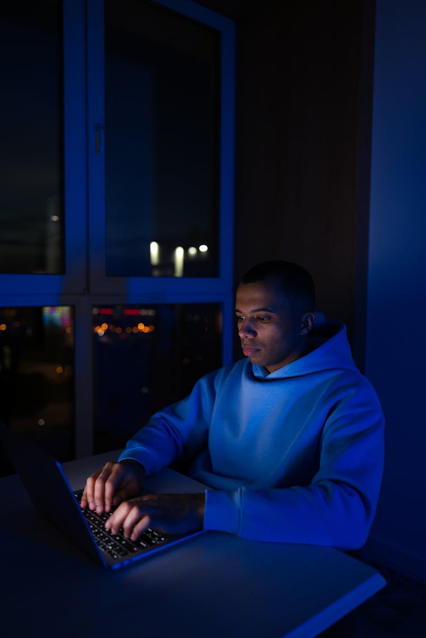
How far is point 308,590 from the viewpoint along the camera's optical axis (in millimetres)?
849

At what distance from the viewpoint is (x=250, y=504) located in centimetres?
102

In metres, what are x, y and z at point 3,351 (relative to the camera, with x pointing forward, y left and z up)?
(2.16, 0.96, -0.15)

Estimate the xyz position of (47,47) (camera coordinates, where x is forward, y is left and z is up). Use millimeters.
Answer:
(2160, 753, 1240)

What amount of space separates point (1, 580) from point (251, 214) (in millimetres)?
2154

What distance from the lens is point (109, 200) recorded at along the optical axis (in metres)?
2.35

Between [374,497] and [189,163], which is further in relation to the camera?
[189,163]

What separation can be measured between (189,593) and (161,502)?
0.74 ft

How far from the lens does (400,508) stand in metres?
2.14

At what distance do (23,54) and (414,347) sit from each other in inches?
85.5

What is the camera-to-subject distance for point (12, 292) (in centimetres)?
204

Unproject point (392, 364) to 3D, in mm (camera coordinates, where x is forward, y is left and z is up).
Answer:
(2131, -809, -203)

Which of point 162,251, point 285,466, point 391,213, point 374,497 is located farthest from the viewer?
point 162,251

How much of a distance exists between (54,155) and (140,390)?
4.06 ft

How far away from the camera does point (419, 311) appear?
2033mm

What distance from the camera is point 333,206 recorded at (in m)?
2.24

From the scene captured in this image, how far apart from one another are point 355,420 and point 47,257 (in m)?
1.62

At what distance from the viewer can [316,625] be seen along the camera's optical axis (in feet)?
2.55

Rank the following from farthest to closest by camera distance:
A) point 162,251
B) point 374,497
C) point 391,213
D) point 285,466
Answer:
point 162,251 > point 391,213 > point 285,466 > point 374,497

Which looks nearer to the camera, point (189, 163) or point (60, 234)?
point (60, 234)

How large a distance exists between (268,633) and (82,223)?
6.19ft

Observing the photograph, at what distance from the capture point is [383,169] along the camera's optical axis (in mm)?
2107

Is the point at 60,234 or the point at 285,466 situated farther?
the point at 60,234
